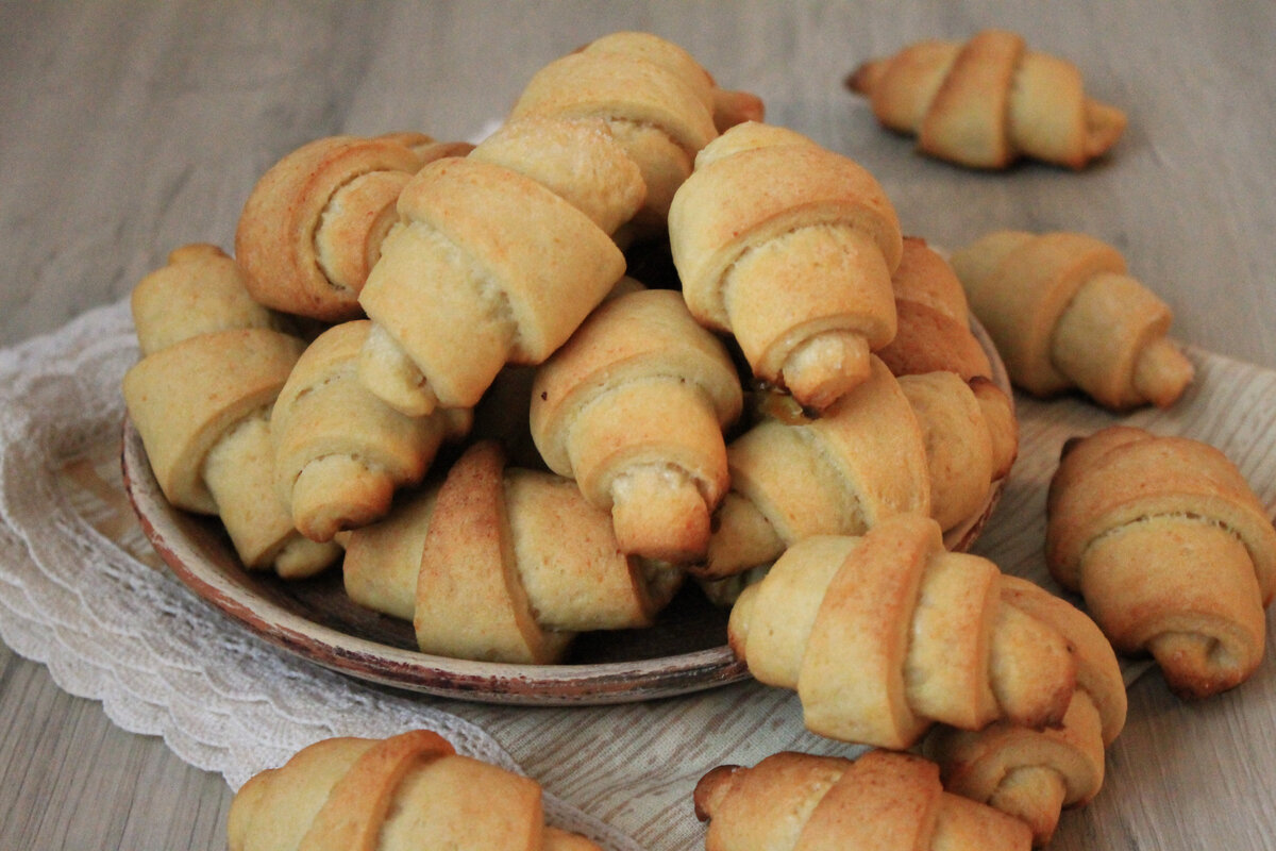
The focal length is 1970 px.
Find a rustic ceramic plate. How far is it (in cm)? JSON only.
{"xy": [396, 652], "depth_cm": 48.8}
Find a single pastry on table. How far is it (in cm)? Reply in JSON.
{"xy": [899, 637], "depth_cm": 43.1}
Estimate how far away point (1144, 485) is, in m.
0.528
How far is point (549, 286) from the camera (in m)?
0.481
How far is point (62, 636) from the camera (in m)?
0.556
